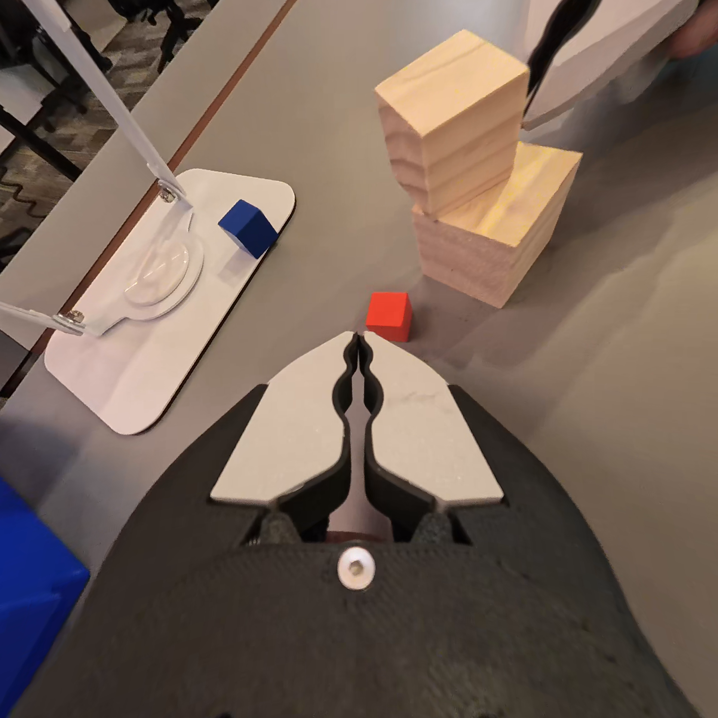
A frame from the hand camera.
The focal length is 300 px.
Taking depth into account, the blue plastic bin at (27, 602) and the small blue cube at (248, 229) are 8.9 inches apart.
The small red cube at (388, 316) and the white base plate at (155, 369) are 6.9 inches apart.
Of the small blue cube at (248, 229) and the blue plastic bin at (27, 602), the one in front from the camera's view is the blue plastic bin.
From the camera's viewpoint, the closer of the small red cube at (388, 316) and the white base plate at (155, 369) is the small red cube.
